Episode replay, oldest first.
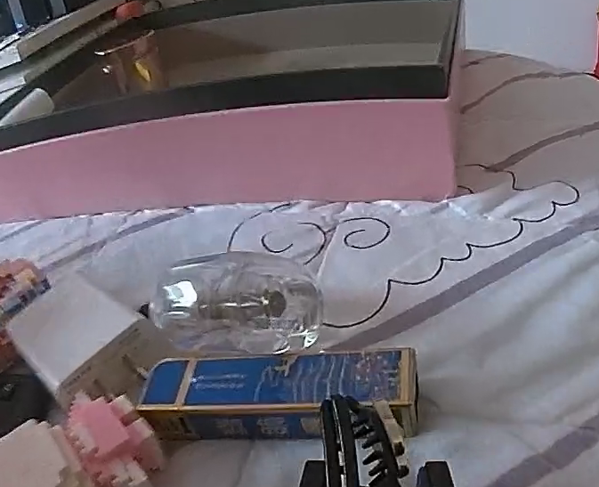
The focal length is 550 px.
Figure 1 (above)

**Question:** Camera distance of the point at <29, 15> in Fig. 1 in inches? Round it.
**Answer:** 42 inches.

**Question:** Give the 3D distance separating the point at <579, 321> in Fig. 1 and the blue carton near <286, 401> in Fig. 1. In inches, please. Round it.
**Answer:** 4 inches.

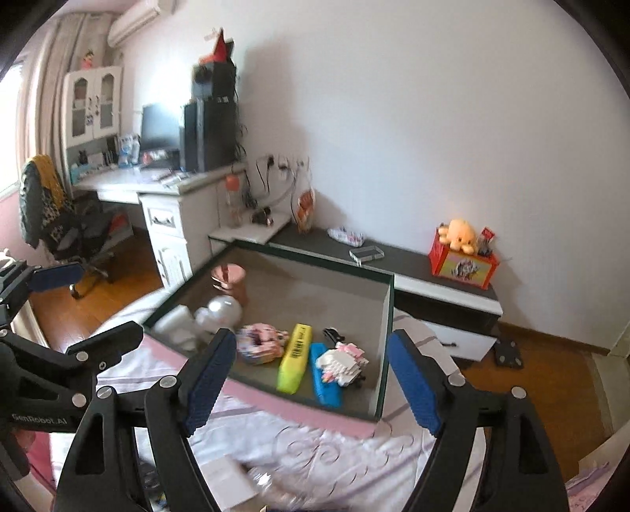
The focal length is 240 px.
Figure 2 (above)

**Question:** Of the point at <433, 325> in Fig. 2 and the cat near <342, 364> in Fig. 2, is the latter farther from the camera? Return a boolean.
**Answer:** False

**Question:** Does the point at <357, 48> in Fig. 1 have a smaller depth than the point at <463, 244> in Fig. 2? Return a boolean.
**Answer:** True

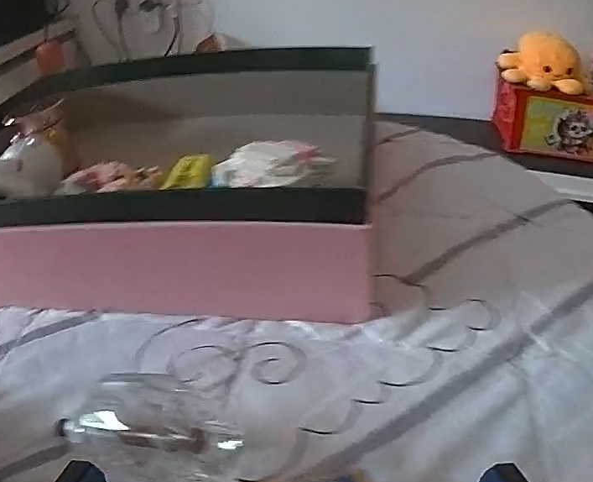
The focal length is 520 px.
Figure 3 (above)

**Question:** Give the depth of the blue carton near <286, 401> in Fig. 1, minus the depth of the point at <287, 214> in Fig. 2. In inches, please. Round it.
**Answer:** -47 inches.

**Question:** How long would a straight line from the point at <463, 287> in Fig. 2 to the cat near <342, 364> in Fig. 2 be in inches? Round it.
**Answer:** 40 inches.

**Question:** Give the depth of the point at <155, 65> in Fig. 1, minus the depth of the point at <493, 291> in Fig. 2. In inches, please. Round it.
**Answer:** -23 inches.

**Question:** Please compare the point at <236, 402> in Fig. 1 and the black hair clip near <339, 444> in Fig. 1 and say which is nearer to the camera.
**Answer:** The black hair clip near <339, 444> in Fig. 1.

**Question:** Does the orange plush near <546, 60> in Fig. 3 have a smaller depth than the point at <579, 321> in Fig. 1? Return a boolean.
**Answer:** False

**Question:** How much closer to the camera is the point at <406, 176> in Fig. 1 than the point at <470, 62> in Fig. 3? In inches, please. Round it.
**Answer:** 37 inches.

